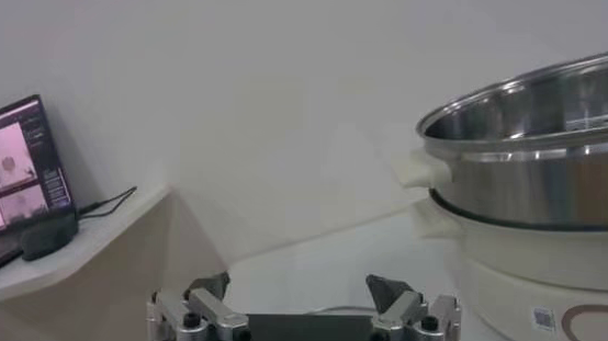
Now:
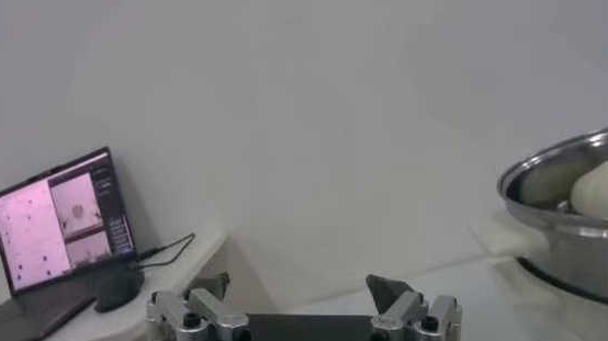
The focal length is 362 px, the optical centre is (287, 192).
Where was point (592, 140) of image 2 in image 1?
[505, 88]
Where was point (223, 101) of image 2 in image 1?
[162, 47]
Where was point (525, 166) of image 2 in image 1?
[446, 110]
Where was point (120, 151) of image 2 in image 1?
[52, 99]
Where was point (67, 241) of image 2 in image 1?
out of view
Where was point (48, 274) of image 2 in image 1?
out of view
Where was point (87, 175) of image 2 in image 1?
[16, 125]
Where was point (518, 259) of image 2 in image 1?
[430, 192]
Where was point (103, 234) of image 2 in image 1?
[38, 187]
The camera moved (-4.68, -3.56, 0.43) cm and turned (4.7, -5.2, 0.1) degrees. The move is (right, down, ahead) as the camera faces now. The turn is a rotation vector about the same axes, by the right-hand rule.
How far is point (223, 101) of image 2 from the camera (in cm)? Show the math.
Same point in image 1: (162, 47)
Lens distortion: small
Corrected for the turn = (162, 47) rotated by (-4.7, 5.2, -0.1) degrees = (200, 84)
Disparity in x = 200 - 223 = -23 px
Pixels from centre = 200 - 287 = -87 px
Depth = (focal length * move right - pixels from centre * move ahead) / disparity = (362 * (-4.68) - (-87) * 0.43) / (-23) = (-1694.16 - (-37.41)) / (-23) = -1656.75 / (-23) = 72.0 cm
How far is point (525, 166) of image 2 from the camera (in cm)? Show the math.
Same point in image 1: (446, 110)
Lens distortion: small
Corrected for the turn = (446, 110) rotated by (-4.7, 5.2, -0.1) degrees = (484, 137)
Disparity in x = 484 - 525 = -41 px
Pixels from centre = 484 - 287 = 197 px
Depth = (focal length * move right - pixels from centre * move ahead) / disparity = (362 * (-4.68) - 197 * 0.43) / (-41) = (-1694.16 - 84.71) / (-41) = -1778.87 / (-41) = 43.4 cm
